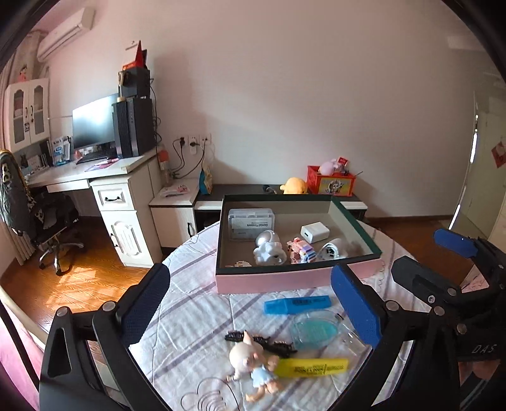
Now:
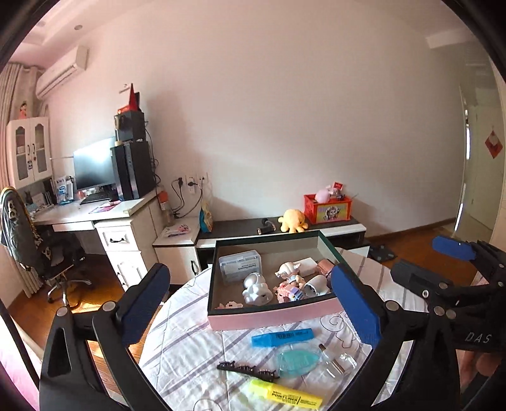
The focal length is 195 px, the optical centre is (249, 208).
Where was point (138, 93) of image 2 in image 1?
[145, 51]
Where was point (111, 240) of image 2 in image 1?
[106, 199]
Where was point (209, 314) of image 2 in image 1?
[218, 272]
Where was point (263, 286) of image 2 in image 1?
[277, 245]
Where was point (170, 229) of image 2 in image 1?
[169, 189]
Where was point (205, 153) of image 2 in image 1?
[210, 114]
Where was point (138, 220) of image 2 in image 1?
[136, 178]
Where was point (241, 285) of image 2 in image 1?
[253, 243]
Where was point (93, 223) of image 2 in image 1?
[89, 181]
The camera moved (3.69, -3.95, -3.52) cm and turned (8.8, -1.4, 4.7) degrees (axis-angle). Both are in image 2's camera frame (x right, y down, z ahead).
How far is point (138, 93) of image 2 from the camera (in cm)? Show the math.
Match in image 1: (145, 51)
Lens distortion: too large to triangulate
Depth ~ 104.4 cm
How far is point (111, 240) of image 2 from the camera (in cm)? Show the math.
Match in image 1: (106, 199)
Lens distortion: too large to triangulate
Depth ~ 93.8 cm
